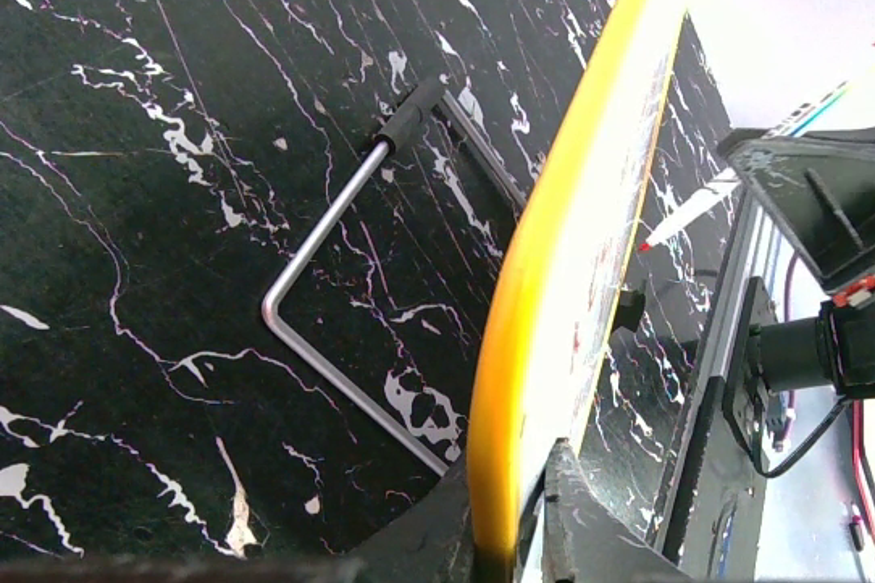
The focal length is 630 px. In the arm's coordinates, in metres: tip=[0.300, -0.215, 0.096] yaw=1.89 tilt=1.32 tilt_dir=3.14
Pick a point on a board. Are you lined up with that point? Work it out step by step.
Board: pixel (551, 283)
Going straight down, the gripper lands at: (297, 487)
Gap right in the image ≈ -0.060 m (measured parallel to the ground, though from here the point appears right of the landing spot)
Gap up in the image ≈ 0.007 m
Image right, in the arm's axes = (cos(yaw), sin(yaw)) = (cos(1.89), sin(1.89)) = (-0.314, 0.949)
Image up, in the arm's axes = (-sin(yaw), cos(yaw)) = (-0.949, -0.314)
Move = gap right · image right + gap up · image up = -0.060 · (-0.314, 0.949) + 0.007 · (-0.949, -0.314) = (0.012, -0.059) m
Goal = tip + move = (0.300, -0.215) + (0.012, -0.059) = (0.312, -0.274) m
Distance to move = √(0.012² + (-0.059)²) = 0.060 m
Lined up (within 0.02 m)? 0.060 ≥ 0.02, so no
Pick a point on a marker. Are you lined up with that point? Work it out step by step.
Marker: pixel (715, 191)
Going straight down, the gripper lands at: (297, 487)
Gap right in the image ≈ 0.139 m
Gap up in the image ≈ 0.145 m
Image right, in the arm's axes = (cos(yaw), sin(yaw)) = (cos(1.89), sin(1.89)) = (-0.314, 0.949)
Image up, in the arm's axes = (-sin(yaw), cos(yaw)) = (-0.949, -0.314)
Move = gap right · image right + gap up · image up = 0.139 · (-0.314, 0.949) + 0.145 · (-0.949, -0.314) = (-0.181, 0.086) m
Goal = tip + move = (0.300, -0.215) + (-0.181, 0.086) = (0.119, -0.129) m
Distance to move = √((-0.181)² + 0.086²) = 0.200 m
Lined up (within 0.02 m)? 0.200 ≥ 0.02, so no
